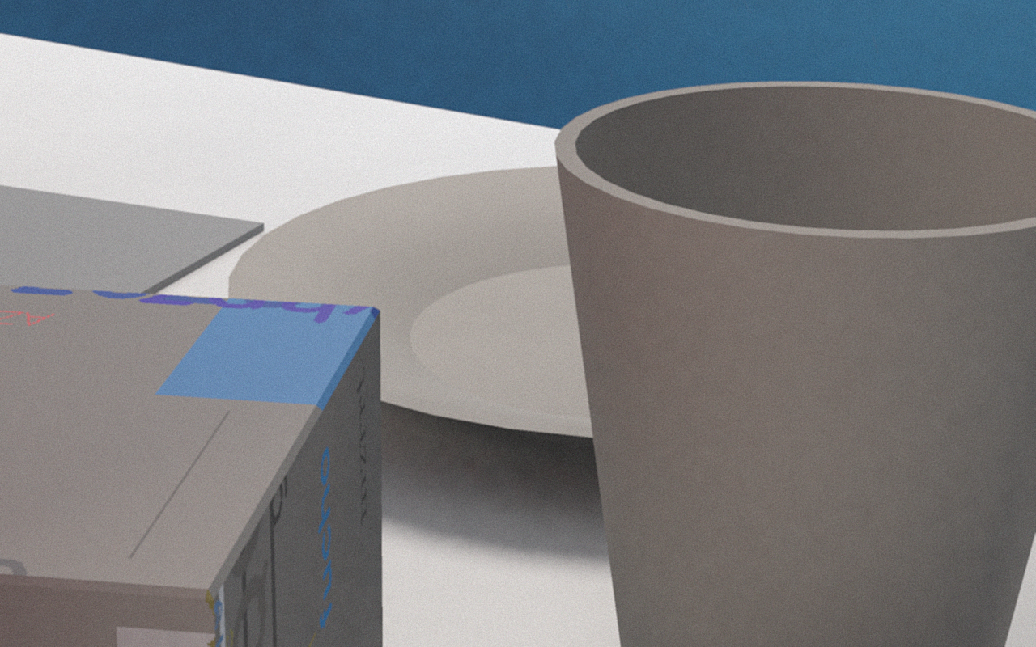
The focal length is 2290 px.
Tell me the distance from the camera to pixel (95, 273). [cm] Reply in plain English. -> Somewhere near 52.4 cm.
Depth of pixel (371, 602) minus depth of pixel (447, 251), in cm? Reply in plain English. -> I'd say -18.6 cm.
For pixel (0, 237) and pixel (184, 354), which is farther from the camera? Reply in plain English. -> My answer is pixel (0, 237).
